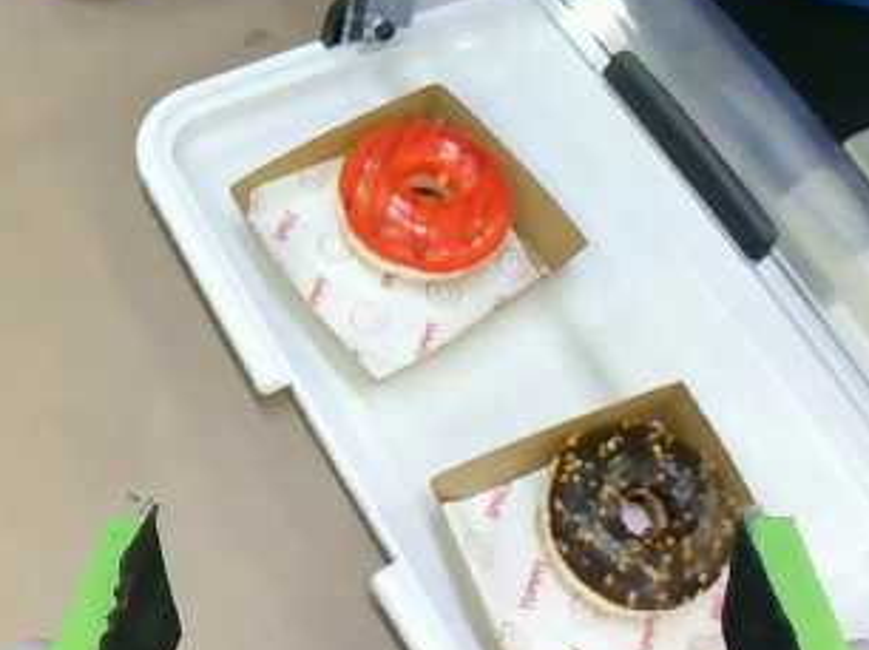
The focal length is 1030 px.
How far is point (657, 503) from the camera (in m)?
0.465
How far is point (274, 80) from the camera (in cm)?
56.2
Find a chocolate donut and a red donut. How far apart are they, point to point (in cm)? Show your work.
Chocolate donut: pixel (637, 518), depth ~ 46.1 cm
Red donut: pixel (430, 202), depth ~ 52.1 cm
Offset in the image plane ~ 17.7 cm
Depth offset = 52.1 - 46.1 = 6.0 cm
Distance = sqrt(offset in the image plane**2 + depth offset**2) = sqrt(17.7**2 + 6.0**2) = 18.7 cm
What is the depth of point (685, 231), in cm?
57.9
